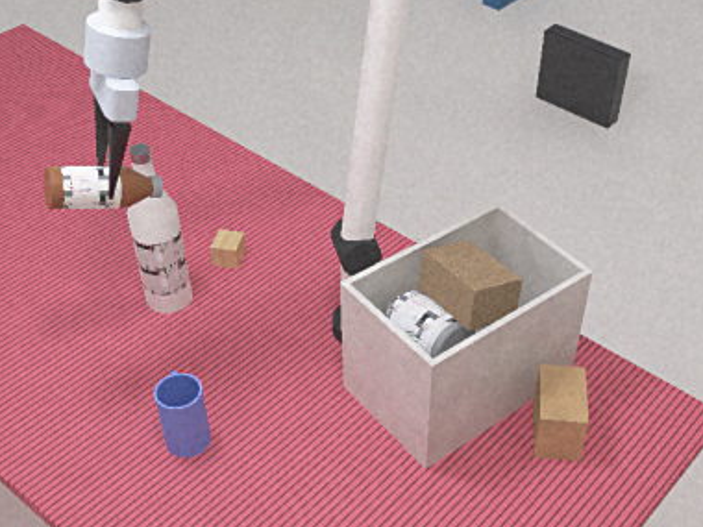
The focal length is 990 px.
Which of these two is further from the camera: the bottle at <158, 245>, the box at <468, 283>? the bottle
Quick one: depth of the spot at pixel <224, 411>? In centimetres, please. 149 cm
How distant is the mug at <187, 420> from the box at <468, 283>? In centimetres, please. 43 cm
Between the bottle at <158, 245> and the spot at pixel <182, 128>, what's the distance? In centimetres, please. 56 cm
